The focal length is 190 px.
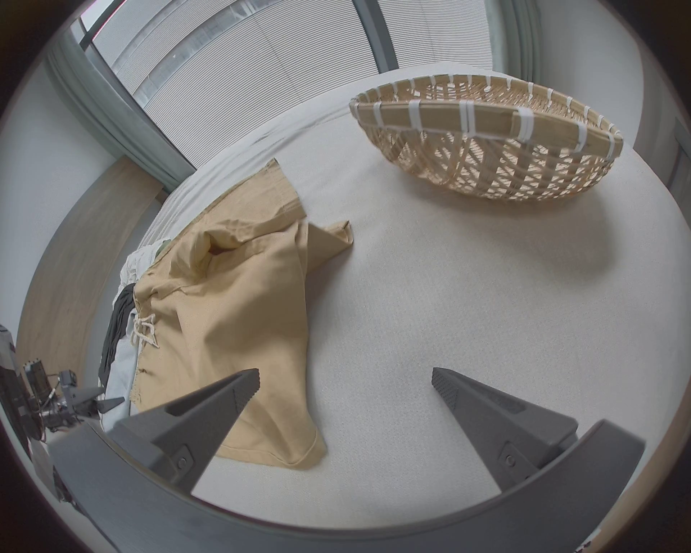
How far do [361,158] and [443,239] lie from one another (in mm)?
172

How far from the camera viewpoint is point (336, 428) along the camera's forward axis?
4.01 inches

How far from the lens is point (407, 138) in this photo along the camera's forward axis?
10.2cm

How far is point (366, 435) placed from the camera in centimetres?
9.4

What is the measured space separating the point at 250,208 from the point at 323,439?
300mm

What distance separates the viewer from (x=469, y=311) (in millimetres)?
101

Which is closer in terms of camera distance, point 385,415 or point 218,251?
point 385,415

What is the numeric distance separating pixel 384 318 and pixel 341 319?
32 mm

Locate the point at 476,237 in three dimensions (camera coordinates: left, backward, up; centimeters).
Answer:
(-9.6, -11.7, 2.9)

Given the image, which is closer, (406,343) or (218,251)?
(406,343)

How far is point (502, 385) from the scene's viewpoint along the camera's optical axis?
0.077 m

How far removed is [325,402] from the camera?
0.368 ft

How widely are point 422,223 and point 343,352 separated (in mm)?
114

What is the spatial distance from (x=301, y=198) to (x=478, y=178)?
196mm

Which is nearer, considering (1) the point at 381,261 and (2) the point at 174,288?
(1) the point at 381,261

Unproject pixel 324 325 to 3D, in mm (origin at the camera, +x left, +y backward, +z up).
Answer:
(16, -136, -36)

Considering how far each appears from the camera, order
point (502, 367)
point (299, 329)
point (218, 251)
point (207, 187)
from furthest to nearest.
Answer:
point (207, 187) → point (218, 251) → point (299, 329) → point (502, 367)

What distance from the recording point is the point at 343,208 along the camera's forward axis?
0.185m

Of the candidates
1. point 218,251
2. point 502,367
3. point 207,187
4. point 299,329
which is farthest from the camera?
point 207,187

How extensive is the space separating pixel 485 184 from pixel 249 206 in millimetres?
306

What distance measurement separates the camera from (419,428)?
85 millimetres

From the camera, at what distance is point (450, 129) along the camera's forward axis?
0.247 feet

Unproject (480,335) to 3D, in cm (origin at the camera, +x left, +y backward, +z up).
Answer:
(-8.1, -9.4, -3.5)
